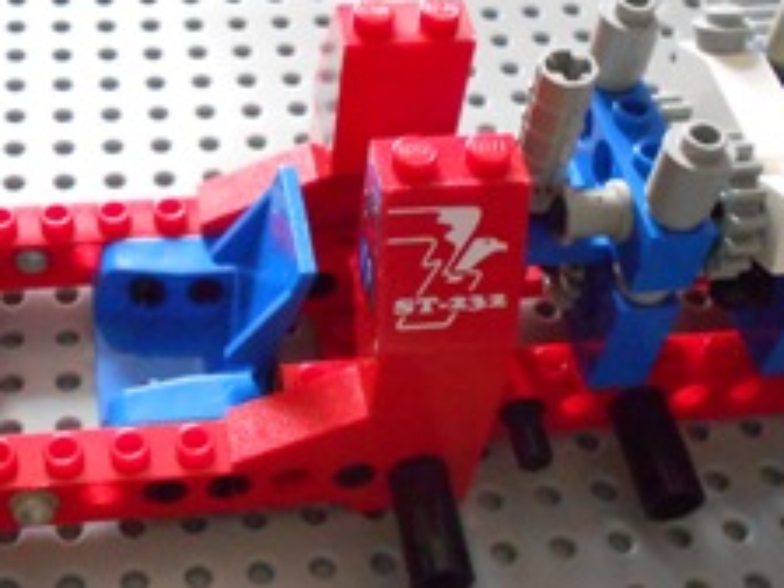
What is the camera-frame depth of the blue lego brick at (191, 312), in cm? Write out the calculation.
Edges: (291, 168), (103, 424)
True size across the view ≈ 4.2 cm
Size in pixels = √((291 − 103)² + (424 − 168)²) = 318 px
Focal length ≈ 1180 px
Depth = focal length × true size ÷ size in pixels = 1180 × 4.2 ÷ 318 = 15.6 cm
